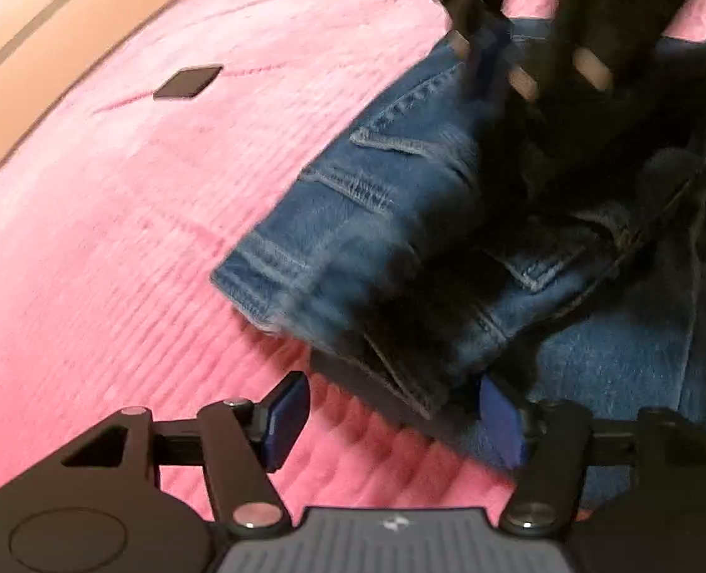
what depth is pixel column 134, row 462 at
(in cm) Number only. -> 7.8
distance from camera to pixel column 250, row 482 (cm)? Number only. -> 7.4
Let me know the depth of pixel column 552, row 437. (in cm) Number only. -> 8.3
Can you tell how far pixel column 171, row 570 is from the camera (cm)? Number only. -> 5.1
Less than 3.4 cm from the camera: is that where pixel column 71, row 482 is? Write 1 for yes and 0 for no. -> 0
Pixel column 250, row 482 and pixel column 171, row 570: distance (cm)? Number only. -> 2.5
